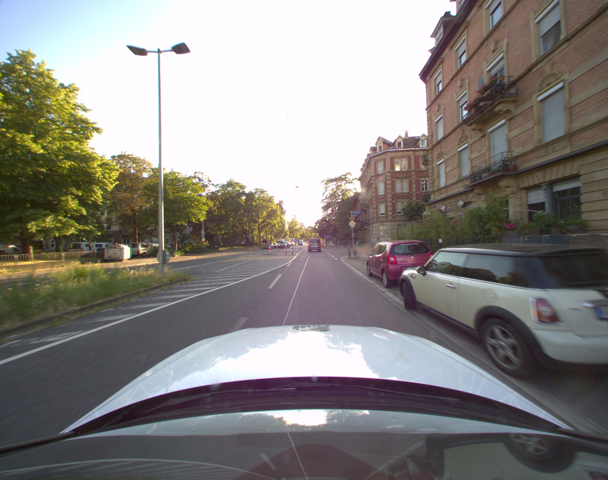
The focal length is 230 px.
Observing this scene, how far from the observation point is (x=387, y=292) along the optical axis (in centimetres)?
661

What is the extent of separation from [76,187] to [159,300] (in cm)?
2189

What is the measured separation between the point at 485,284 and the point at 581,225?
9.85m

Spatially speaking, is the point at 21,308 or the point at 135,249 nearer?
the point at 21,308

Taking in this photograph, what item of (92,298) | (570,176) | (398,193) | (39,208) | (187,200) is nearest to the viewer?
(92,298)

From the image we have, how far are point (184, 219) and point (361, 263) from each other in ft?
80.0

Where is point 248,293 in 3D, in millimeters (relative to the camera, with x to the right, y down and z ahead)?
(-1726, 1564, 6604)

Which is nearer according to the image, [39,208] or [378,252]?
[378,252]

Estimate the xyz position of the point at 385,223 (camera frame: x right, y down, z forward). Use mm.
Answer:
(12771, -2499, 37333)

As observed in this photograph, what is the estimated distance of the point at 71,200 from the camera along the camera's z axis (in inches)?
695

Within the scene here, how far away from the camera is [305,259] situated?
18.5m

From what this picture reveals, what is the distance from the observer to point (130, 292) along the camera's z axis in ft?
20.6

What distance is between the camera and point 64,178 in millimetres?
19166

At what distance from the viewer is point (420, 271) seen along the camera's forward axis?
439 centimetres

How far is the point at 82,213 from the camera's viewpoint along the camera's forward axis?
58.2ft

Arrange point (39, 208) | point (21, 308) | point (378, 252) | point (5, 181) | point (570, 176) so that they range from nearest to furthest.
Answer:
point (21, 308) → point (378, 252) → point (570, 176) → point (5, 181) → point (39, 208)

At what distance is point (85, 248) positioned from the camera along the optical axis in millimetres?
28542

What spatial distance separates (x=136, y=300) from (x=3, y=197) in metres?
20.3

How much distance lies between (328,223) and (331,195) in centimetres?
1020

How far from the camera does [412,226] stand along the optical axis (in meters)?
16.4

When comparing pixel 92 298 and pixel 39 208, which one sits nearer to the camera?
pixel 92 298

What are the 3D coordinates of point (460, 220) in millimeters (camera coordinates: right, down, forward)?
(7739, -933, 11576)

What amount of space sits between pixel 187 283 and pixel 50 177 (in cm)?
1910
